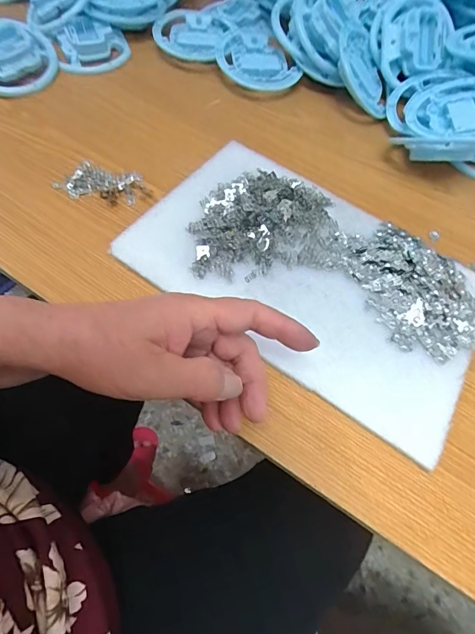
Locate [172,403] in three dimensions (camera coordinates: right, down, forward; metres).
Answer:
(-0.178, 0.237, 1.041)

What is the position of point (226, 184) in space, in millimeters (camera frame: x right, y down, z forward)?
(-11, -127, 365)

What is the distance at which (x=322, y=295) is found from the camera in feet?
1.068

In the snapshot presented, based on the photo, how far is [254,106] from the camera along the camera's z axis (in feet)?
1.477

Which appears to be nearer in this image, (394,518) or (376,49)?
(394,518)

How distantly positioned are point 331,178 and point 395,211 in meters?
0.079

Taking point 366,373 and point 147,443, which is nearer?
point 366,373

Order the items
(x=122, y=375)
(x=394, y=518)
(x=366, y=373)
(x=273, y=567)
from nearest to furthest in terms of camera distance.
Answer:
(x=122, y=375)
(x=394, y=518)
(x=366, y=373)
(x=273, y=567)

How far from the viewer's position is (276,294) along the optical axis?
32.2 cm

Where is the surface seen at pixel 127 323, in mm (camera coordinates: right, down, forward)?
(-61, 4, 211)

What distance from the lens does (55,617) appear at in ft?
0.802

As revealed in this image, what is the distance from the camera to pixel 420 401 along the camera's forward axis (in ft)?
0.957

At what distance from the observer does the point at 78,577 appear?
280mm

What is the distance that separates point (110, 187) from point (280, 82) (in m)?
0.251

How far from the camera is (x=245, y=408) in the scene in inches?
9.74

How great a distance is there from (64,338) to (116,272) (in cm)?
13.6

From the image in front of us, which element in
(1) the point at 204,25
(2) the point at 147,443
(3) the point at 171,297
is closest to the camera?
(3) the point at 171,297

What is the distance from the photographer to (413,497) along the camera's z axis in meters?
0.265

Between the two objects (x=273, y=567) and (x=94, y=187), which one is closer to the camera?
(x=94, y=187)

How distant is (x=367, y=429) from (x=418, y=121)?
336mm

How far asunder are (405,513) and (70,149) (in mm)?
456

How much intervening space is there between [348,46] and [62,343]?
17.23 inches

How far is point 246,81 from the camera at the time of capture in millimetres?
435
